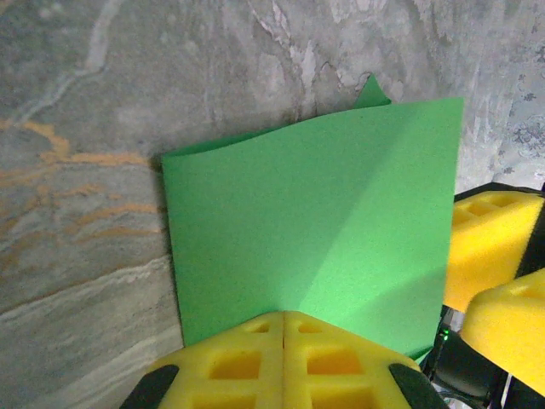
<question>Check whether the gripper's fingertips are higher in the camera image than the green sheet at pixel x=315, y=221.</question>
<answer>no</answer>
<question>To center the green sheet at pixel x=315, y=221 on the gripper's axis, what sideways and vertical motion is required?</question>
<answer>right by 9 mm / up by 30 mm</answer>
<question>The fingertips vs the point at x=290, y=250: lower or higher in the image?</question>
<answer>lower</answer>
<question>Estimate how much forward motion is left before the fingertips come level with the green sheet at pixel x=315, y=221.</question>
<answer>8 mm</answer>
